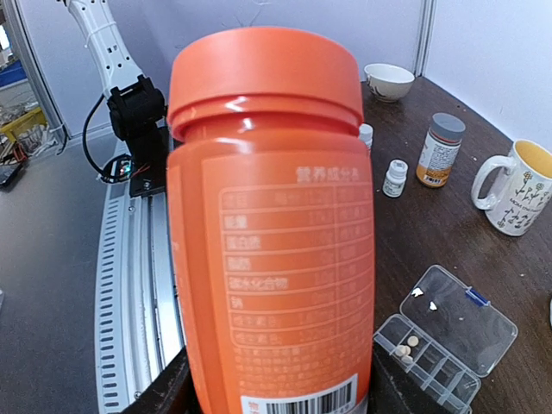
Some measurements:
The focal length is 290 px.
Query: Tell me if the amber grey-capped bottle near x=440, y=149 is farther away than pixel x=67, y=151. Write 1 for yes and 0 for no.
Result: 0
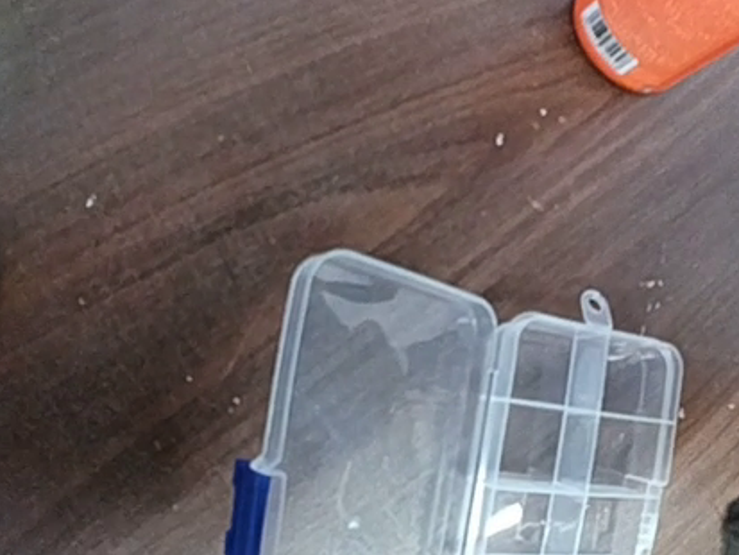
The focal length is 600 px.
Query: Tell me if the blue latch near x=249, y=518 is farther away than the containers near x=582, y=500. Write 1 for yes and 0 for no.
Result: 0
